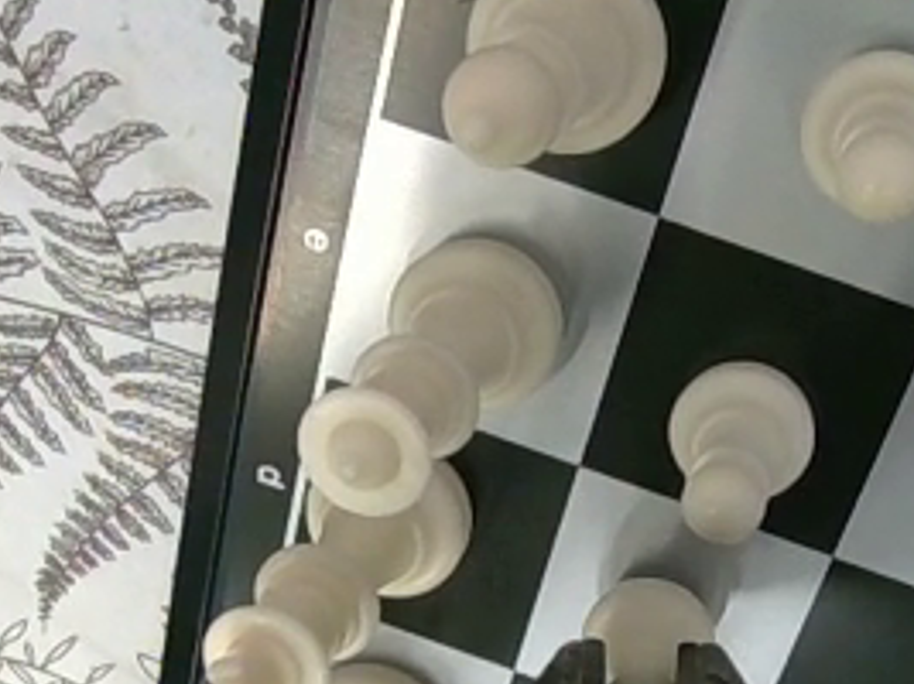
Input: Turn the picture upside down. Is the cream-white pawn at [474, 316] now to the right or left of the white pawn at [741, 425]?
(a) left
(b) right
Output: b
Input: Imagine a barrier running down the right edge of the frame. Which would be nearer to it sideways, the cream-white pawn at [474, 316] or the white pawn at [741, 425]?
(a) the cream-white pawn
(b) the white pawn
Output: b
